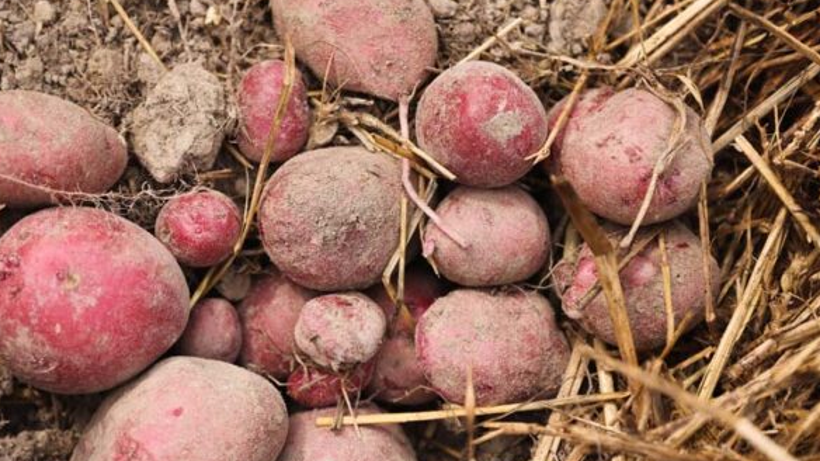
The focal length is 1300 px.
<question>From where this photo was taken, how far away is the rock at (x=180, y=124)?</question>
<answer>approximately 0.466 metres</answer>
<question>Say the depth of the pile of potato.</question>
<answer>approximately 0.472 metres</answer>
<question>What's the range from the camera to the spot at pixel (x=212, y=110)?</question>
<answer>approximately 0.468 metres</answer>
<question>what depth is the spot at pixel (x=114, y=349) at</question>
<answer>approximately 0.443 metres</answer>
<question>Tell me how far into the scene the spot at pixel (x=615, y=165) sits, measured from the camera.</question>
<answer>approximately 0.452 metres</answer>
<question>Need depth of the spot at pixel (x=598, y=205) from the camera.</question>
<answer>approximately 0.466 metres</answer>
